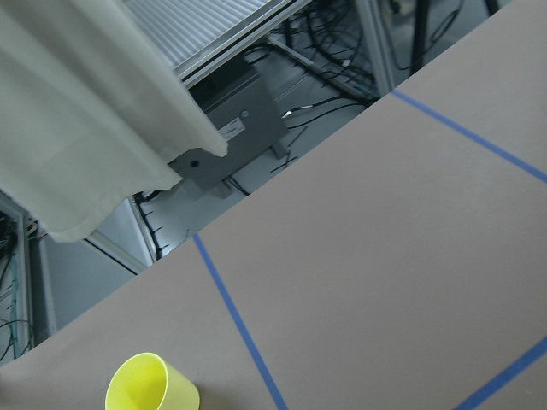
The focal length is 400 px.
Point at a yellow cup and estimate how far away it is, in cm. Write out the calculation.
Pixel: (145, 383)
Edge pixels: (111, 381), (190, 381)
Apparent span = 190 - 111 = 79 px
Actual span ≈ 8.4 cm
Depth = focal length · actual span / apparent span = 400 · 8.4 / 79 = 42.5 cm
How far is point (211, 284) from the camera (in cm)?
56.8
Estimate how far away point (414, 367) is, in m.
0.403
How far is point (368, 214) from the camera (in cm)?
53.1
